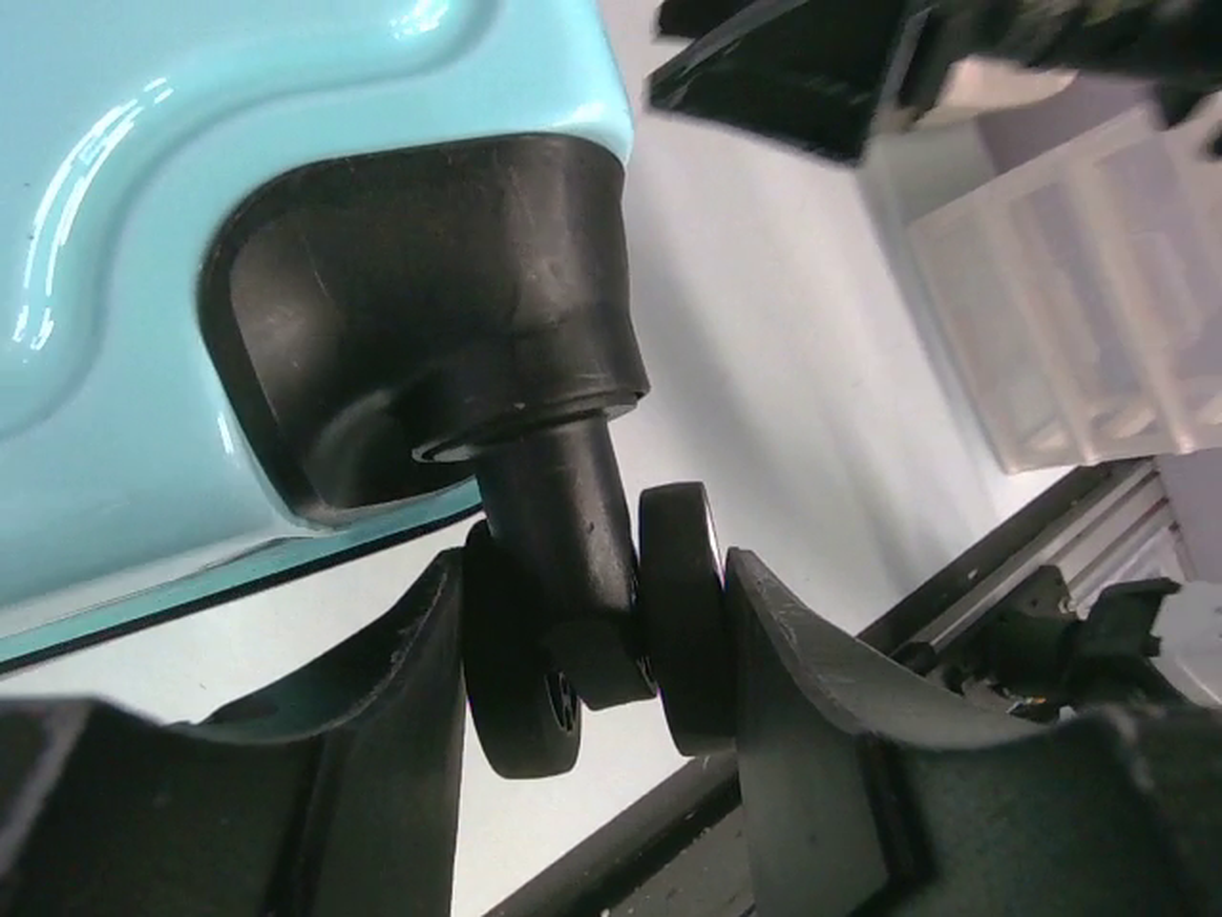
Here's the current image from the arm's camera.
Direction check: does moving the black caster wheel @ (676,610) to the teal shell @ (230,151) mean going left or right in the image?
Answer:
left
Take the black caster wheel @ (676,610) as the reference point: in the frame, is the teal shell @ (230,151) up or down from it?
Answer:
up
